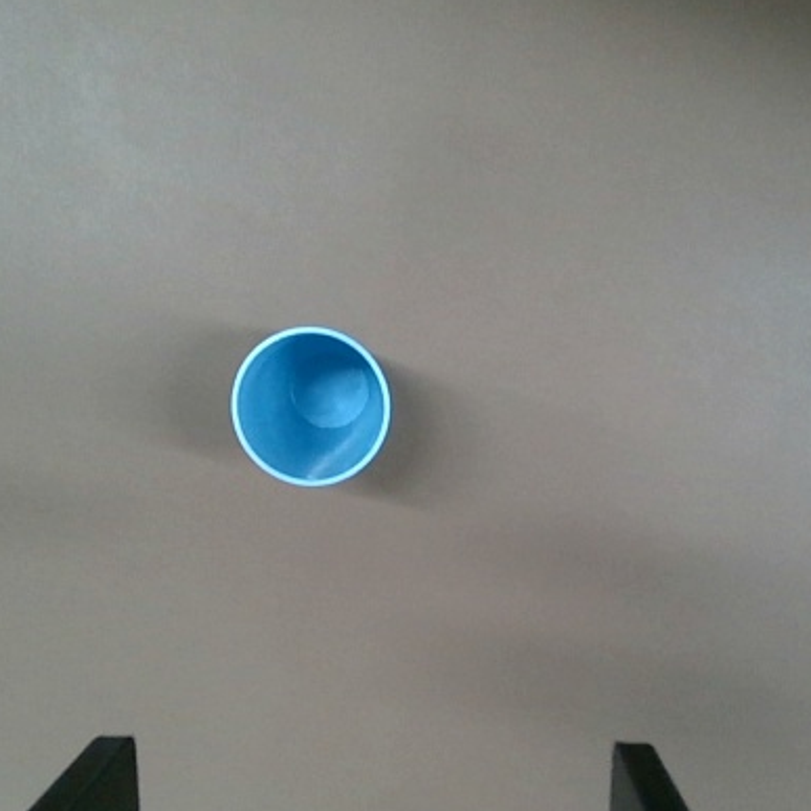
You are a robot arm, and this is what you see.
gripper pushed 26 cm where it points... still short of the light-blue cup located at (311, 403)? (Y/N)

Y

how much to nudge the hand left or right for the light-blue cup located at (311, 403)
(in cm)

Should be 6.3 cm left.

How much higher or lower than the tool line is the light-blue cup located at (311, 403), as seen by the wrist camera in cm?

Just 5.7 cm up.

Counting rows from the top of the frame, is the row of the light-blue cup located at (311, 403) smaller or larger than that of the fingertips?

The row number is smaller for the light-blue cup located at (311, 403).

